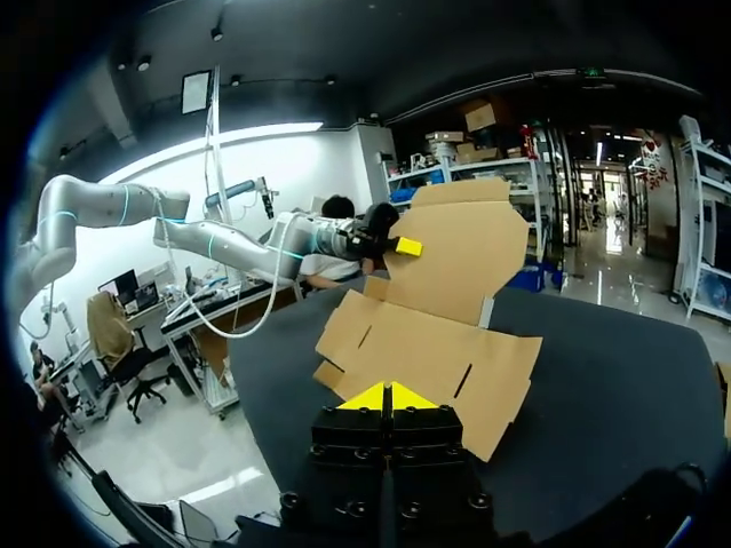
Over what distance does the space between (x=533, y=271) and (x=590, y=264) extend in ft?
5.533

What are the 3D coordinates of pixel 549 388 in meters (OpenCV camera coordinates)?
(0.263, 0.161, 0.241)

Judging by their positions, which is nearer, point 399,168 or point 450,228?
point 450,228

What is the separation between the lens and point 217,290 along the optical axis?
1.404 m

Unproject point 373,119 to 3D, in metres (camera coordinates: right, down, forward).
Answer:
(0.083, -2.639, 3.497)

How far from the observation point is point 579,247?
3219 mm

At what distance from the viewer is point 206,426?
1141 mm

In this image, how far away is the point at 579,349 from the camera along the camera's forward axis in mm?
284

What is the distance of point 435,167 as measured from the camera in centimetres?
285.4

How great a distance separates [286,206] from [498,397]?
3.442 meters

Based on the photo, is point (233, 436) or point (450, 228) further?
point (233, 436)

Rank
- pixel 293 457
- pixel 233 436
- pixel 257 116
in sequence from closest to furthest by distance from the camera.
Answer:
pixel 293 457, pixel 233 436, pixel 257 116

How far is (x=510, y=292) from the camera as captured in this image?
22.58 inches

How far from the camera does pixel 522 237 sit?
0.809ft

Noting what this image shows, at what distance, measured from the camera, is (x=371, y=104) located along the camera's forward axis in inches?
127.04

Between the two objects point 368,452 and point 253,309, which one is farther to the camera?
point 253,309

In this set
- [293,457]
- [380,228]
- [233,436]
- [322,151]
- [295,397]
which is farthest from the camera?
[322,151]

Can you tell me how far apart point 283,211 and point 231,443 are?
2.894 m

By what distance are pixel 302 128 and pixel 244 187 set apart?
2001 mm

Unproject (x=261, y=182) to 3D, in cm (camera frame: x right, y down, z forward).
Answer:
(-84.1, -74.1, 171.1)

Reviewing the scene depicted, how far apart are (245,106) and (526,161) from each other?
3523 mm

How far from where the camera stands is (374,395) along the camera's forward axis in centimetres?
10.0

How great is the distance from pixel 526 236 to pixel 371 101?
13.131 feet
